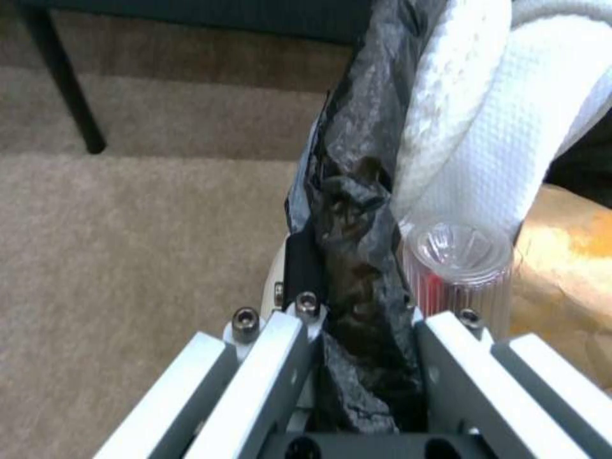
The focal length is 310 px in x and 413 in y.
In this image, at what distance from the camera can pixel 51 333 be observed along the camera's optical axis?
353 millimetres

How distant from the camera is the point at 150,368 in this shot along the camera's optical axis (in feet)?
1.18

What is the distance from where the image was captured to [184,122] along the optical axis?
0.50 m

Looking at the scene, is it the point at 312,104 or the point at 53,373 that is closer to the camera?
the point at 53,373

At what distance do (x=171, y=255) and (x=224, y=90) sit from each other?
243mm

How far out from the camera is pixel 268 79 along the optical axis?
0.56 metres

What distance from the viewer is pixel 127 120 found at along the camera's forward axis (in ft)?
1.56

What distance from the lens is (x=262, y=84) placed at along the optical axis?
21.96 inches

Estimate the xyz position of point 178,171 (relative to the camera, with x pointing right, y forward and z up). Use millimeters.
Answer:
(-190, 462, 64)

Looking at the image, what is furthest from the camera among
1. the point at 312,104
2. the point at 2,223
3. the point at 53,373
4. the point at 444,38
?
the point at 312,104

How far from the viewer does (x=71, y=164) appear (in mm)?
433

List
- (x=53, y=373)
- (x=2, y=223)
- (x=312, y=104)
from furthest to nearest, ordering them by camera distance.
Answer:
(x=312, y=104), (x=2, y=223), (x=53, y=373)

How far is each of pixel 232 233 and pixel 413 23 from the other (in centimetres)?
36.0

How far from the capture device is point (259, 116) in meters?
0.53

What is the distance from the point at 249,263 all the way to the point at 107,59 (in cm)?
36.1

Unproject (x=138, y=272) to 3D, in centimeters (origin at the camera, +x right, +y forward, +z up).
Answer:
(-21.6, 39.7, -4.2)

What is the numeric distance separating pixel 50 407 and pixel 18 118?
0.32 m

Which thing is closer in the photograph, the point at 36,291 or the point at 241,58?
the point at 36,291

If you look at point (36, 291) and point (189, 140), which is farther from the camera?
point (189, 140)

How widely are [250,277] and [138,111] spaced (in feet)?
0.90

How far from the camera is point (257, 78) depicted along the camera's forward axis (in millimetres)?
560

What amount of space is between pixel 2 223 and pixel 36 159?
7.8 centimetres

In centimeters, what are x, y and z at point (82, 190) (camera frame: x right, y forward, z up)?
(-30.6, 42.2, 4.0)
